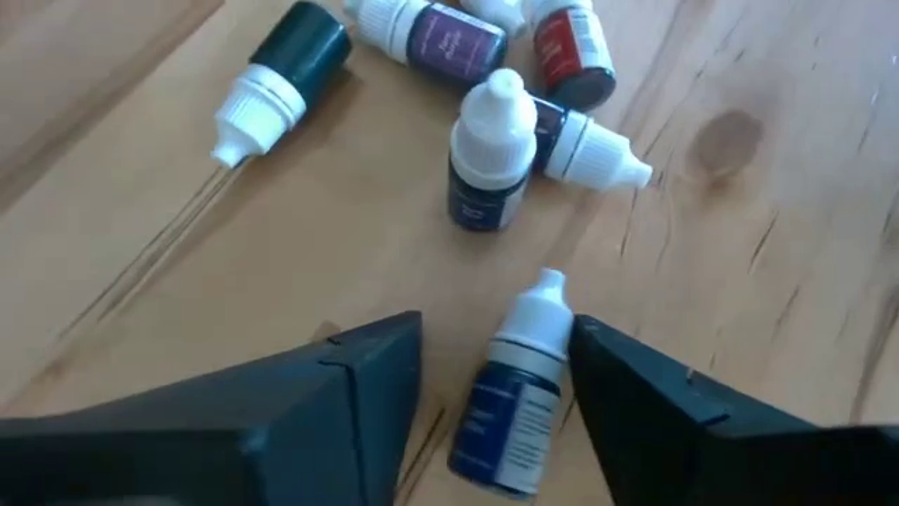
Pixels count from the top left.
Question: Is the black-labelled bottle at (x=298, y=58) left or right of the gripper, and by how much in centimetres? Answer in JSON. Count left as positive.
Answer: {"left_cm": 4.9}

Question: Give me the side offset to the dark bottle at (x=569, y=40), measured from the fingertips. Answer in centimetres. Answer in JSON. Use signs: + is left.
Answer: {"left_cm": -1.7}

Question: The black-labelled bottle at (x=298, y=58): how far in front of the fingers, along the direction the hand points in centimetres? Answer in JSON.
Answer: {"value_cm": 2.6}

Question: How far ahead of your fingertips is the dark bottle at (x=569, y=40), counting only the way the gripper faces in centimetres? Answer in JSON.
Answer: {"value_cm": 2.8}

